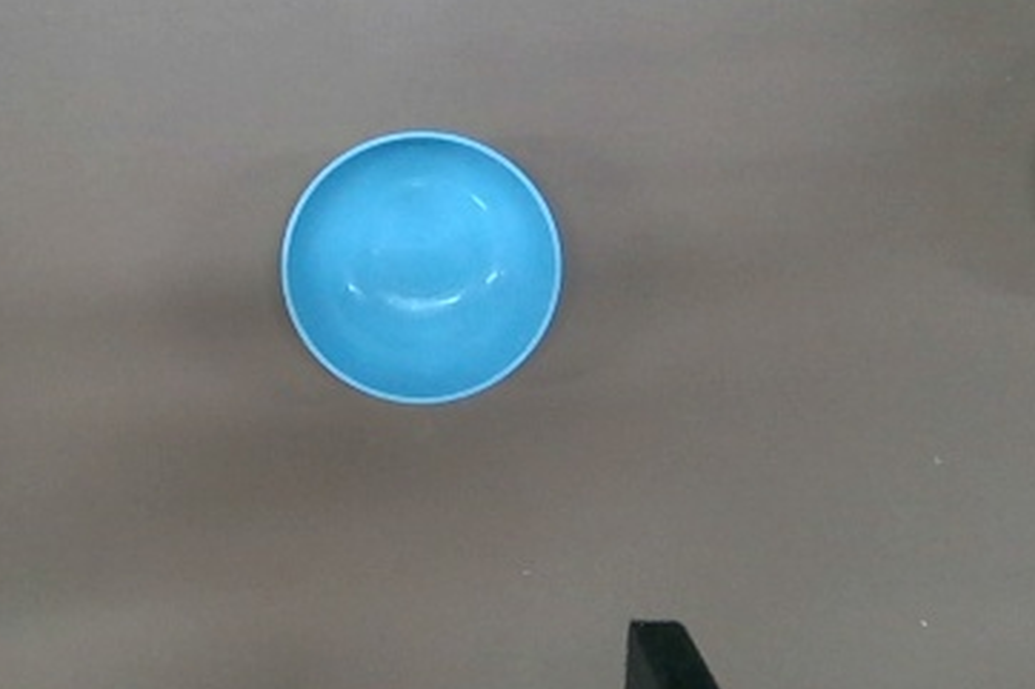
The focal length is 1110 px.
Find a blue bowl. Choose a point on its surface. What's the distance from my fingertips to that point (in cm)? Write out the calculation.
Where the fingertips would meet: pixel (305, 645), depth ≈ 16.4 cm
Blue bowl: pixel (418, 241), depth ≈ 56.8 cm
Forward = object depth - fingertip depth = 56.8 - 16.4 = 40.4 cm
Right of the fingertips ≈ 3.3 cm
Down from the fingertips ≈ -5.5 cm
Distance = sqrt(forward^2 + right^2 + down^2) = sqrt(40.4^2 + 3.3^2 + (-5.5)^2) = 40.9 cm
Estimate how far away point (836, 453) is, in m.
0.604
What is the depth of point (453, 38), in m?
0.563
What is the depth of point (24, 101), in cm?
56.8
